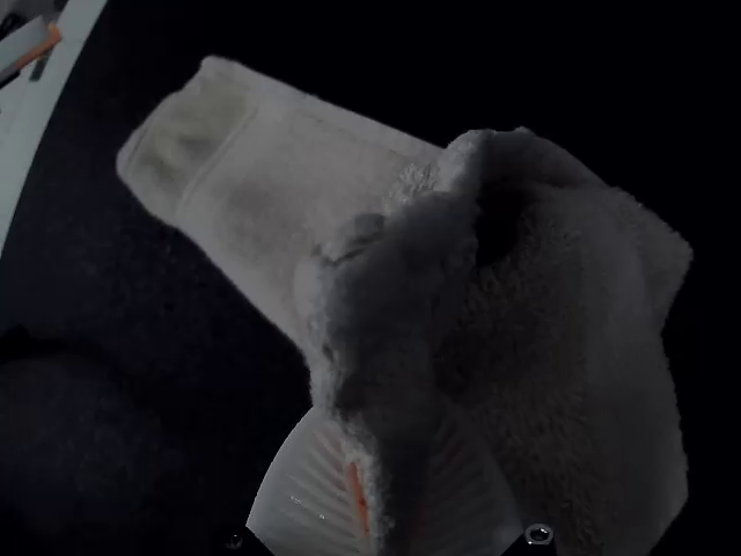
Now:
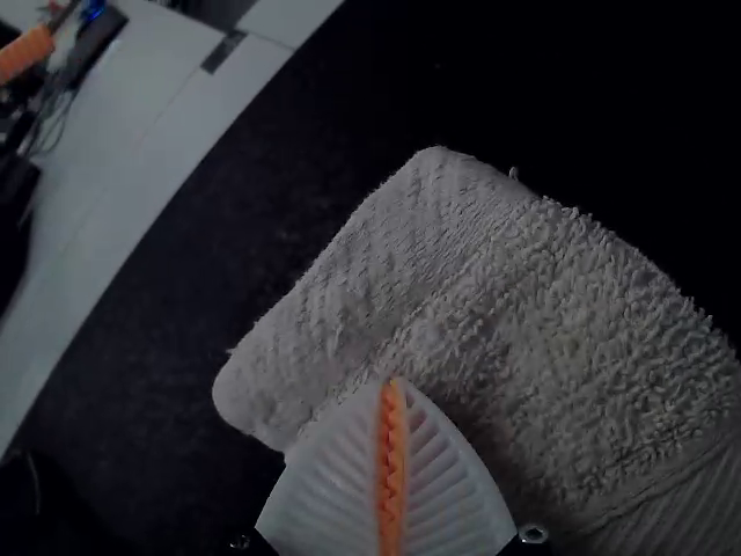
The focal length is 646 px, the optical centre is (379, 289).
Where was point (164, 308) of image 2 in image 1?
[50, 201]
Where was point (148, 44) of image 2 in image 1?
out of view
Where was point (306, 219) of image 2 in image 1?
[113, 109]
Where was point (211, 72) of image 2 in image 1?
[37, 79]
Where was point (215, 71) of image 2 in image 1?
[40, 78]
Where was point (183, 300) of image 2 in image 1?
[59, 189]
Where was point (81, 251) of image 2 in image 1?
out of view
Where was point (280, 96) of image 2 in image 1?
[86, 63]
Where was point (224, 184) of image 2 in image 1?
[66, 122]
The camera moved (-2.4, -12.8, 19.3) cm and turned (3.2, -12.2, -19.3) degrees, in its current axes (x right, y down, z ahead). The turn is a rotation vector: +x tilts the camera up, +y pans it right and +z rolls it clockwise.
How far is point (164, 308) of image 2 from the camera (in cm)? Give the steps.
Same point in image 1: (50, 201)
Lens distortion: too large to triangulate
Estimated depth ≈ 32.6 cm
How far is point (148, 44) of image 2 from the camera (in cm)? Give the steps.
Same point in image 1: out of view, so can't triangulate
Estimated depth ≈ 71.3 cm
